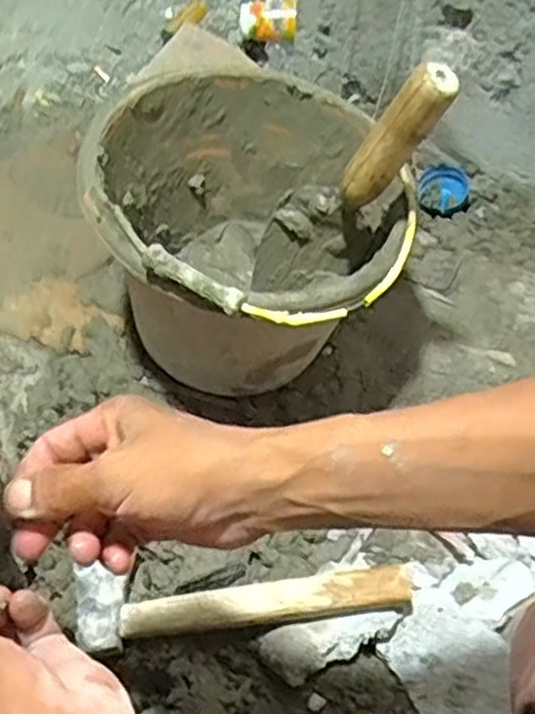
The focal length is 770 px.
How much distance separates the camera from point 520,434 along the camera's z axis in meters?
0.335

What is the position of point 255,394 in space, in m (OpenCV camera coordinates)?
(-0.012, 0.038, 0.767)

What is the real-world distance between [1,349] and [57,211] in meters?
0.207

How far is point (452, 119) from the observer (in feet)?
3.186

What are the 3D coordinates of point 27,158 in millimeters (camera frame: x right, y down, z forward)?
(-288, -238, 941)

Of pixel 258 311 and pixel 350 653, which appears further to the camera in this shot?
pixel 350 653

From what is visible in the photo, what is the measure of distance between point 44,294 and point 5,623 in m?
0.488

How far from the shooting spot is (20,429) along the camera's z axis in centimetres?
71.2

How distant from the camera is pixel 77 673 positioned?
312 mm

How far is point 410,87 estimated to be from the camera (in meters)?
0.548

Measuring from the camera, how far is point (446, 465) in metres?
0.342

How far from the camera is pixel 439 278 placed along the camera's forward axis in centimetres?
88.0

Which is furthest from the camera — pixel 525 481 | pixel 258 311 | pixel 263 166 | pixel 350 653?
pixel 263 166

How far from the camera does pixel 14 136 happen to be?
964 mm

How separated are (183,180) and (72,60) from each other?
0.398m

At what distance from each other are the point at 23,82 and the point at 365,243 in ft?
1.909

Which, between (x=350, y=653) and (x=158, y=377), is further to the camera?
(x=158, y=377)

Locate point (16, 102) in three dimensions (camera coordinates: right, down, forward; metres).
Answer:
(-0.323, -0.325, 1.011)

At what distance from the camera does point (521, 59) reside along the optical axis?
0.895 meters

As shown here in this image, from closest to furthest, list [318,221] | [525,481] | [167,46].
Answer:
[525,481]
[318,221]
[167,46]

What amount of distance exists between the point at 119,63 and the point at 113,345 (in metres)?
0.484

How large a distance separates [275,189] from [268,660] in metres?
0.463

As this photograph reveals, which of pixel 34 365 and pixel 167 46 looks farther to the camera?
pixel 167 46
